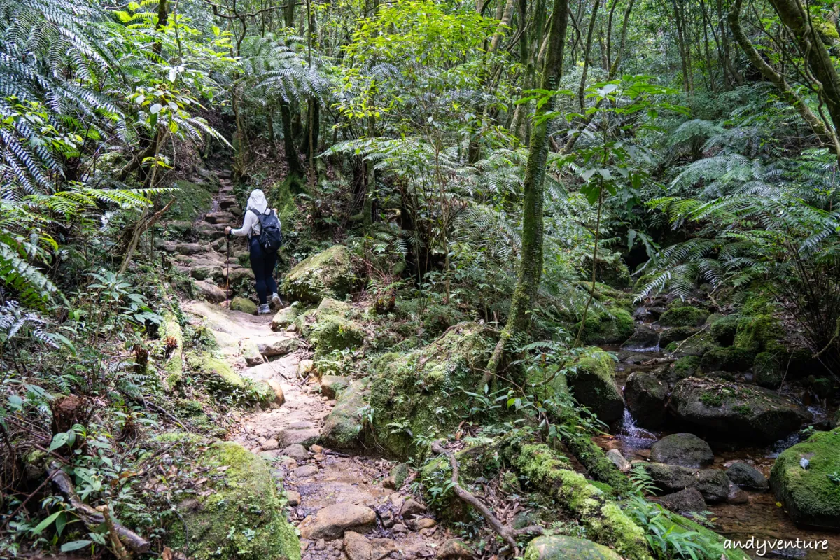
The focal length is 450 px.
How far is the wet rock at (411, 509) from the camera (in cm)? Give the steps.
Edges: (405, 499), (424, 511)
Physical size ≈ 16.7 cm
Size in pixels = √((424 - 405)² + (511 - 499)²) = 22 px
Distance from the camera = focal length × physical size / size in pixels = 450 × 16.7 / 22 = 341.6 cm
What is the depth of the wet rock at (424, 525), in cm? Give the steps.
Edges: (411, 526), (435, 520)
Physical size ≈ 17.5 cm
Size in pixels = √((435 - 411)² + (526 - 520)²) = 25 px
Distance from the camera = focal length × physical size / size in pixels = 450 × 17.5 / 25 = 315.0 cm
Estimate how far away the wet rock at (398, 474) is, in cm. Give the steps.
Edges: (406, 463), (392, 486)
Physical size ≈ 22.8 cm
Size in pixels = √((406 - 392)² + (486 - 463)²) = 27 px
Distance from the camera = focal length × physical size / size in pixels = 450 × 22.8 / 27 = 380.0 cm
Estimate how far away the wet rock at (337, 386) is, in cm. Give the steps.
Edges: (320, 384), (349, 384)
Physical size ≈ 34.9 cm
Size in pixels = 349 - 320 = 29 px
Distance from the camera = focal length × physical size / size in pixels = 450 × 34.9 / 29 = 541.6 cm
